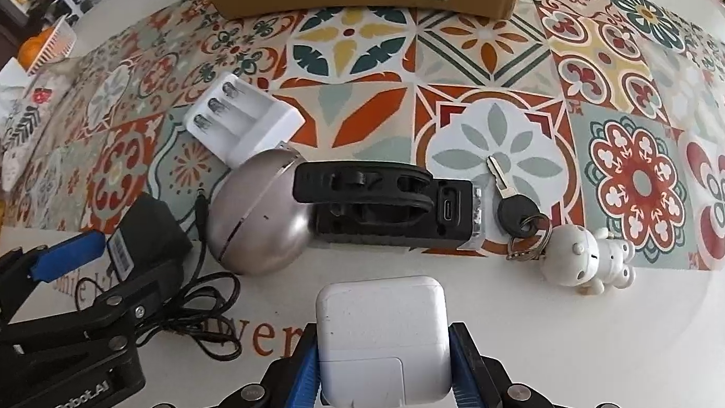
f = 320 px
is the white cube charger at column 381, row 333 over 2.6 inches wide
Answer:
No.
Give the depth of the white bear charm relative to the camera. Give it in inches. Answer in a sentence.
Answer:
It's 4.4 inches away.
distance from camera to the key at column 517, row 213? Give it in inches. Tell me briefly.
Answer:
Somewhere near 5.6 inches.
